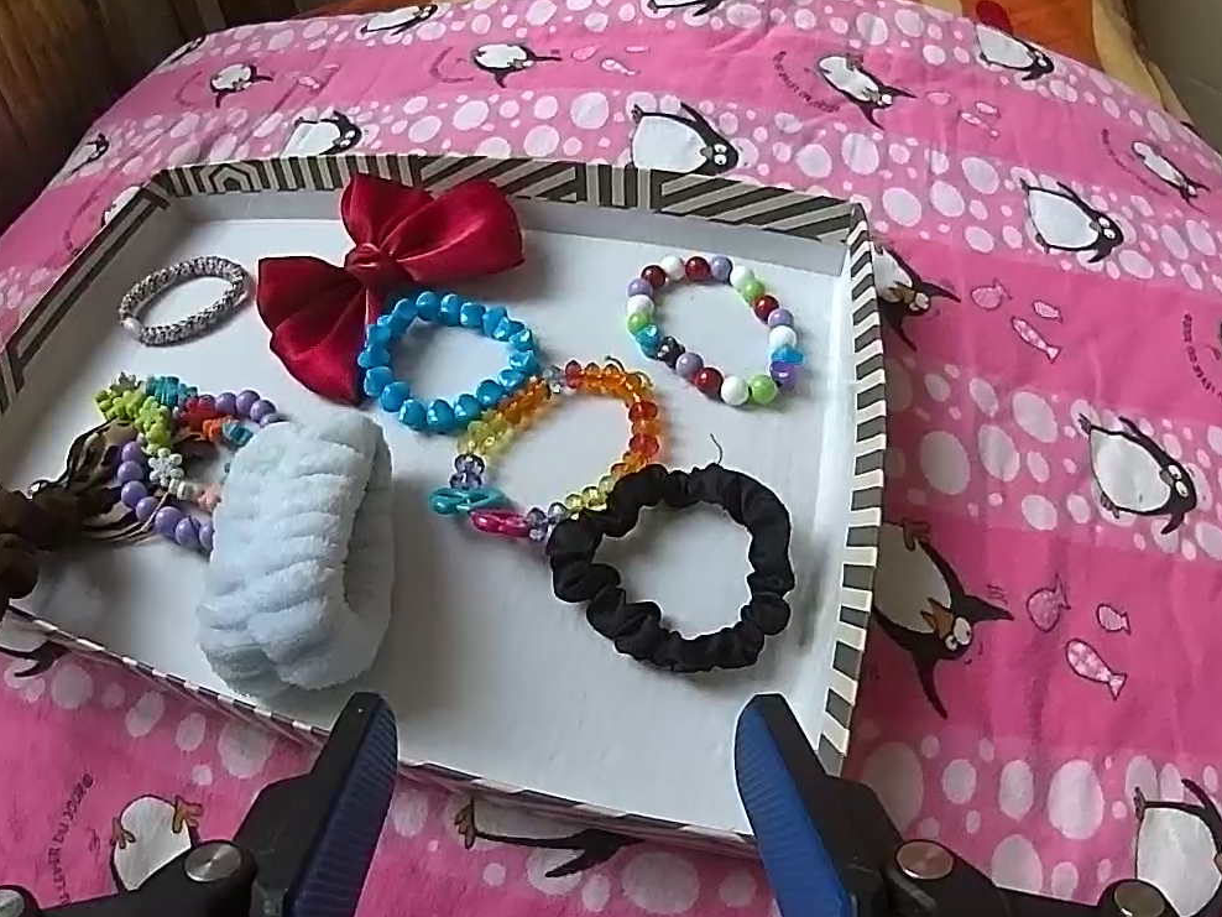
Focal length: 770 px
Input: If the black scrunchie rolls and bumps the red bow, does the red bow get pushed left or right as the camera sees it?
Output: left
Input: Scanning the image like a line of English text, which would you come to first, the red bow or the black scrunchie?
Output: the red bow
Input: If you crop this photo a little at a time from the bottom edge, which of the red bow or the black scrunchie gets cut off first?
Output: the black scrunchie
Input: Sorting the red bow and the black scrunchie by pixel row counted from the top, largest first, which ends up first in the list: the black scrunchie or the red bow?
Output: the black scrunchie
